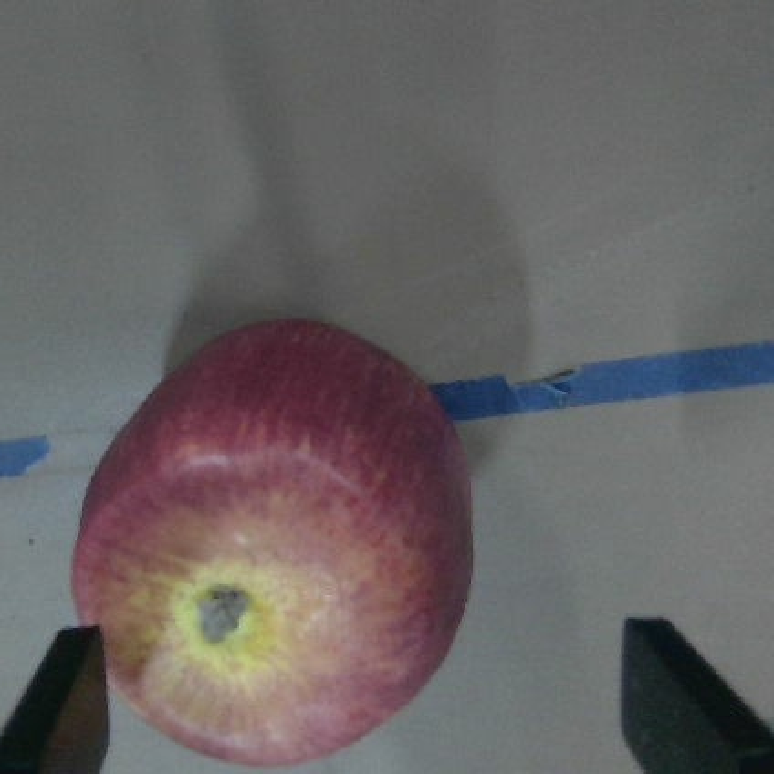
1. Should the jaws be shifted right to match up with the apple seen at x=276, y=539? (Y/N)
N
2. In the wrist cam, what up/down offset separates the end effector's pointing axis from the apple seen at x=276, y=539 (metres)?
up 0.029
